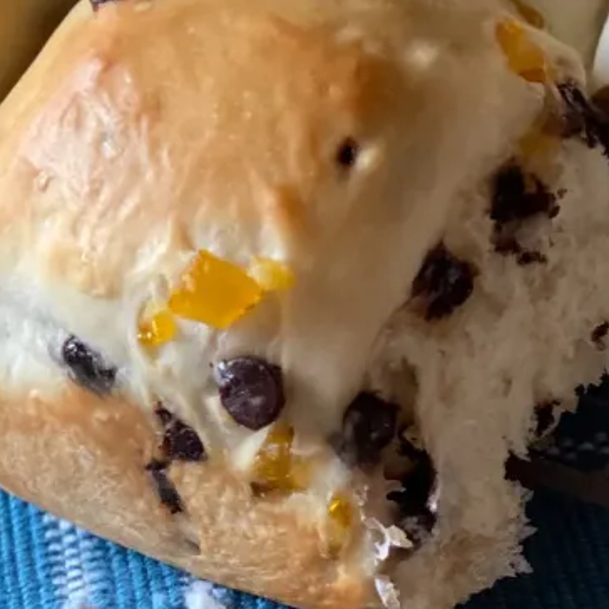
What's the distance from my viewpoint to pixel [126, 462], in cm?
32.7 centimetres

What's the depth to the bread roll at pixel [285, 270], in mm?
310 millimetres

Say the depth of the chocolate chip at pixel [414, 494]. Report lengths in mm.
320 millimetres

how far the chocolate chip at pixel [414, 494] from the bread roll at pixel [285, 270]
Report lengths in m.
0.029 metres

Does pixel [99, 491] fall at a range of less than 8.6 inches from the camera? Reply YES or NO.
NO

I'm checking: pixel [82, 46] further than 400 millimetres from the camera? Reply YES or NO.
NO

